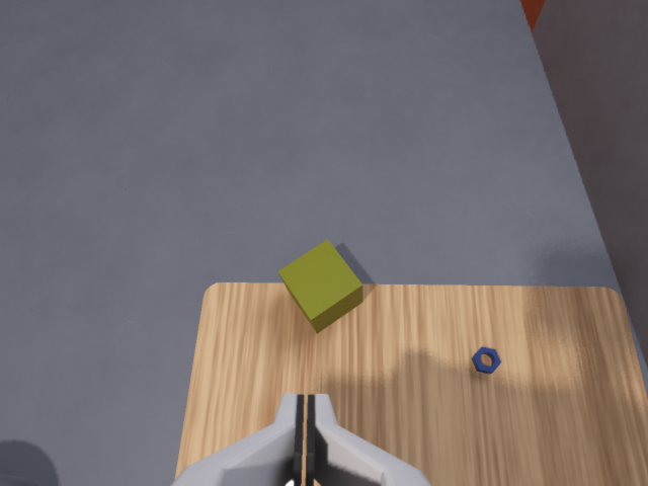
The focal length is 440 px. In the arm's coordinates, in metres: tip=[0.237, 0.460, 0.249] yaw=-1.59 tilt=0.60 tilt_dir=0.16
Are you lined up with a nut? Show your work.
Nut: pixel (491, 354)
Going straight down, the gripper lands at: (337, 429)
Offset right in the picture ~ 0.108 m
Offset up in the picture ~ 0.049 m
Picture right, in the arm's axes = (cos(yaw), sin(yaw)) = (cos(-1.59), sin(-1.59)) = (-0.019, -1.000)
Picture up, in the arm's axes = (-sin(yaw), cos(yaw)) = (1.000, -0.019)
Move = offset right * picture right + offset up * picture up = 0.108 * (-0.019, -1.000) + 0.049 * (1.000, -0.019) = (0.047, -0.109) m
Target = tip + move = (0.237, 0.460) + (0.047, -0.109) = (0.284, 0.351) m
Length of the move = sqrt(0.047**2 + (-0.109)**2) = 0.119 m
Lined up (within 0.02 m)? 0.119 >= 0.02, so no
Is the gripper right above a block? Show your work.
Block: pixel (322, 286)
Going straight down, the gripper lands at: (337, 429)
Offset right in the picture ~ -0.008 m
Offset up in the picture ~ 0.090 m
Picture right, in the arm's axes = (cos(yaw), sin(yaw)) = (cos(-1.59), sin(-1.59)) = (-0.019, -1.000)
Picture up, in the arm's axes = (-sin(yaw), cos(yaw)) = (1.000, -0.019)
Move = offset right * picture right + offset up * picture up = -0.008 * (-0.019, -1.000) + 0.090 * (1.000, -0.019) = (0.090, 0.006) m
Target = tip + move = (0.237, 0.460) + (0.090, 0.006) = (0.327, 0.466) m
Length of the move = sqrt(0.090**2 + 0.006**2) = 0.090 m
Lined up (within 0.02 m)? 0.090 >= 0.02, so no
